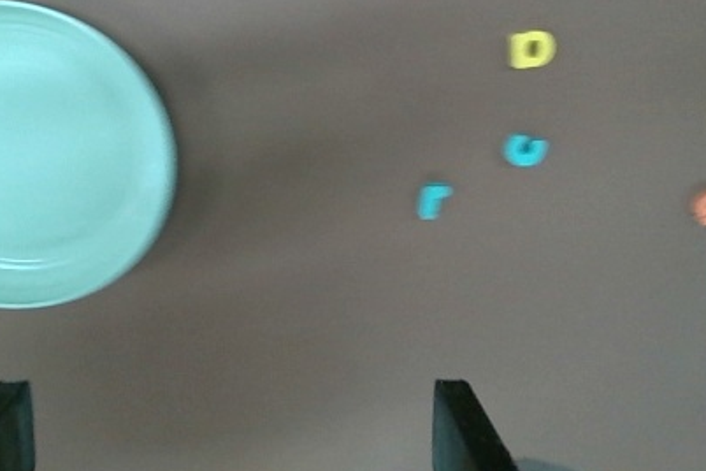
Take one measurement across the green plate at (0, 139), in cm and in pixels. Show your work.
Real span: about 19.5 cm
Edges: (1, 0), (1, 306)
Span in pixels = 306 - 0 = 306 px
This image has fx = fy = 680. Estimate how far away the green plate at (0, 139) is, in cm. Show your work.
Depth = focal length * real span / span in pixels = 680 * 19.5 / 306 = 43.3 cm
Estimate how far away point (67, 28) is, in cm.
39.9
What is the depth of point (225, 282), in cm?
47.7
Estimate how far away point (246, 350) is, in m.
0.495
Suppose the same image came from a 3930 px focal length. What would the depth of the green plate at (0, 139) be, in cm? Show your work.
Depth = focal length * real span / span in pixels = 3930 * 19.5 / 306 = 250.4 cm
